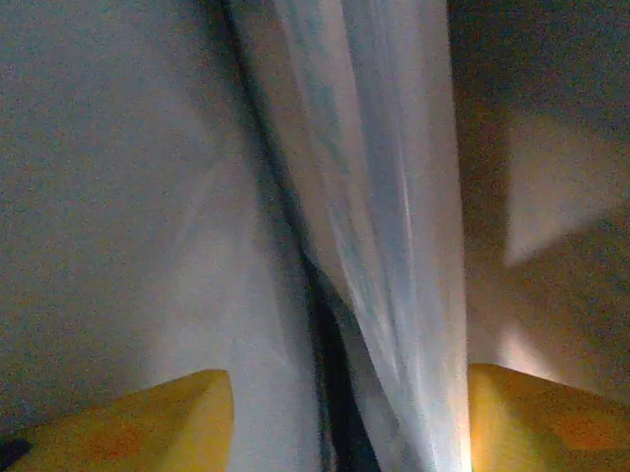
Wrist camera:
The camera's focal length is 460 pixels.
How far do you reckon the spot at pixel (64, 423) is from the spot at pixel (149, 316)?
[A] 9cm [B] 4cm [C] 6cm [D] 2cm
[B] 4cm
Is it more than 4cm from the camera to the spot at pixel (64, 423)?
[A] Yes [B] No
[A] Yes
Which is farther from the spot the photo was taken from, the spot at pixel (149, 316) or the spot at pixel (5, 358)?
[A] the spot at pixel (149, 316) [B] the spot at pixel (5, 358)
[A] the spot at pixel (149, 316)
